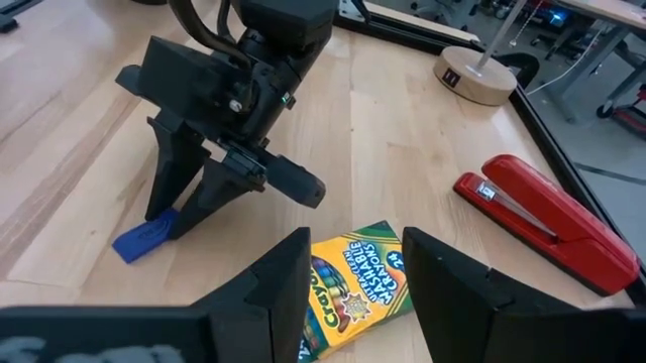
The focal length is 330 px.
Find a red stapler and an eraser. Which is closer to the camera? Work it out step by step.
Red stapler: pixel (546, 218), depth ≈ 32.5 cm
Eraser: pixel (144, 239), depth ≈ 24.2 cm
Comparison: 24.2 < 32.5
Closer to the camera: eraser
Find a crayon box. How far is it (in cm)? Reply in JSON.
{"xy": [352, 284], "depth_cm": 23.8}
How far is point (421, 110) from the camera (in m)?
0.481
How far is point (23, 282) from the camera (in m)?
0.209
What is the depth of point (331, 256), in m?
0.248
